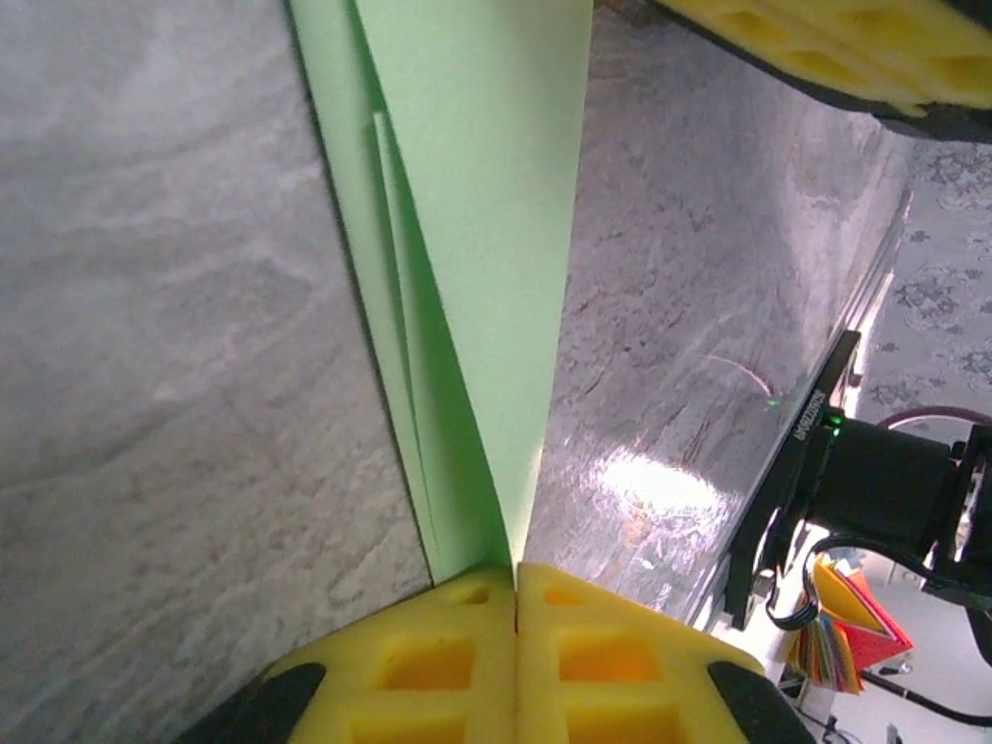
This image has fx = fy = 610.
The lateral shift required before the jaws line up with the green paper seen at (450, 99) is 0.007 meters left.
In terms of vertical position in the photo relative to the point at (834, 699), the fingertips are further up.
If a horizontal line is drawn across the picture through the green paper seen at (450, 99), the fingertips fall below it.
